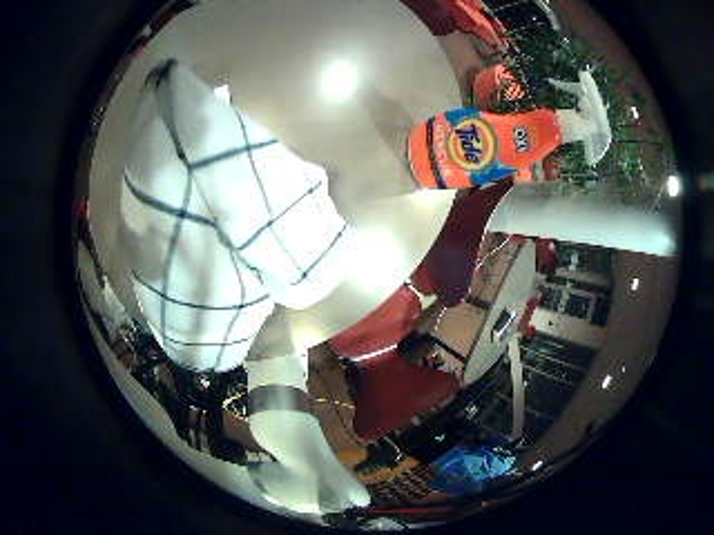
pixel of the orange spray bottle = (478, 152)
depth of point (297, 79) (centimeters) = 18.0
